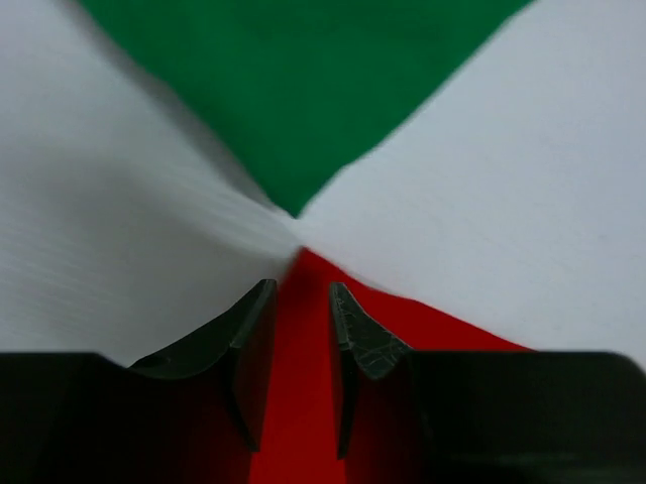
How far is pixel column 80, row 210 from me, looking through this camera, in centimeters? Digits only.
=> 14
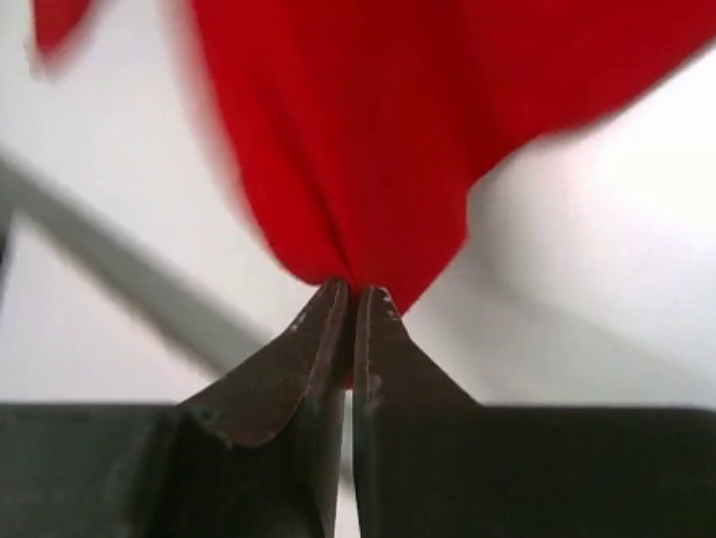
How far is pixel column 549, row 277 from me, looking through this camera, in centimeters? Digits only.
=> 22
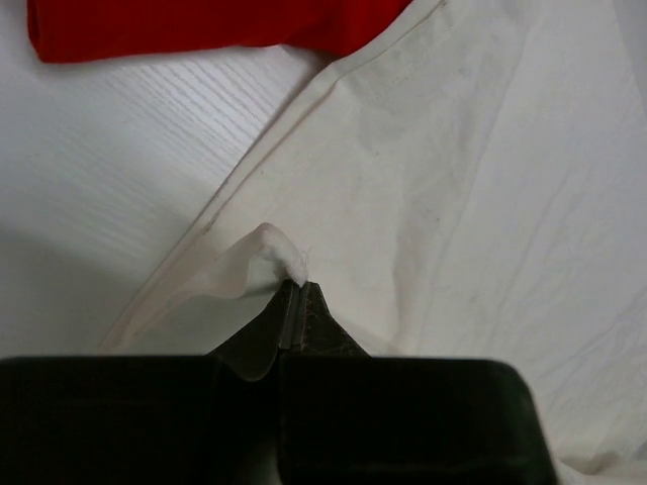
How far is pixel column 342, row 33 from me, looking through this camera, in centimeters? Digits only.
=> 16
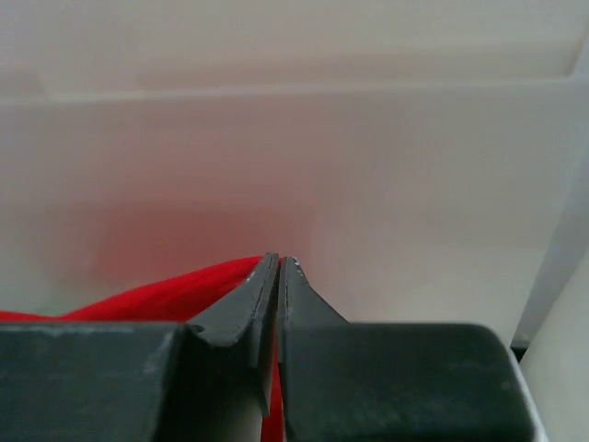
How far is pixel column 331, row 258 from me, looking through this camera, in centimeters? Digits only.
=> 58
